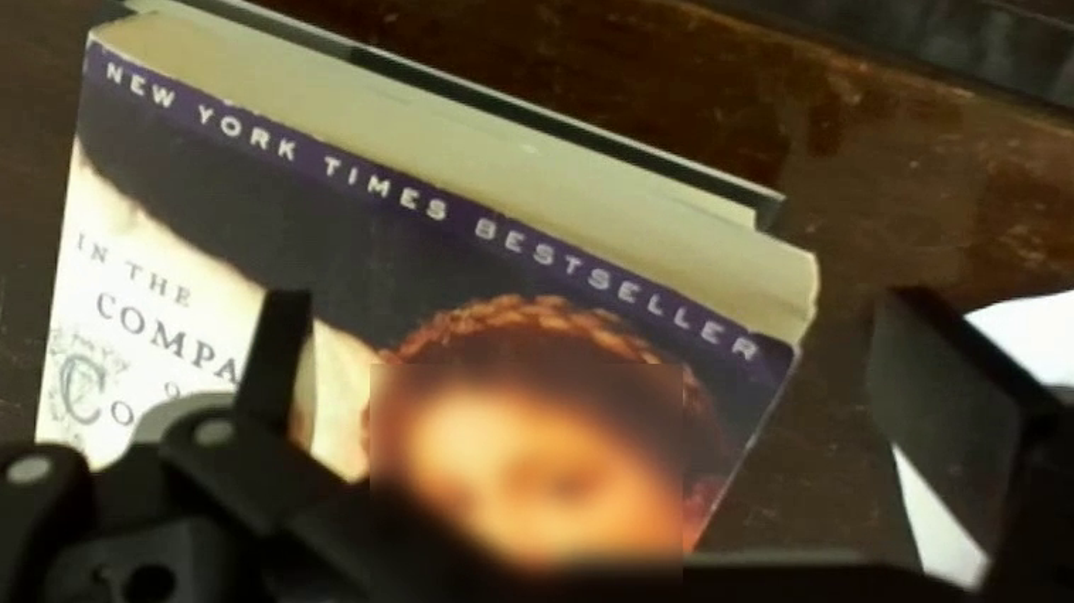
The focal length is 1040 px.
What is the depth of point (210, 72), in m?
0.187
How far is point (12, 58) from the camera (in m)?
0.252
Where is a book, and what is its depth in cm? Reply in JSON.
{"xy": [550, 276], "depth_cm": 16.8}
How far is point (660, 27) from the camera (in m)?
0.200
